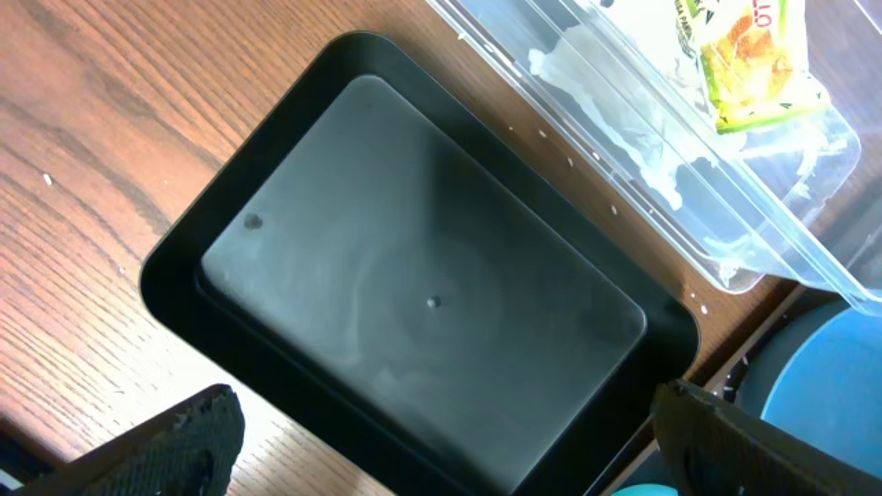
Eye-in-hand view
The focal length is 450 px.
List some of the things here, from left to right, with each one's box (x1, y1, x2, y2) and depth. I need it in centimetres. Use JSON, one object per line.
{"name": "black plastic tray", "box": [141, 33, 697, 495], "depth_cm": 27.2}
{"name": "clear plastic container", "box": [429, 0, 882, 316], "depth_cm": 30.0}
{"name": "yellow snack packet", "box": [674, 0, 830, 134], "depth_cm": 23.7}
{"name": "blue bowl", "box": [737, 304, 882, 477], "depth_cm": 31.2}

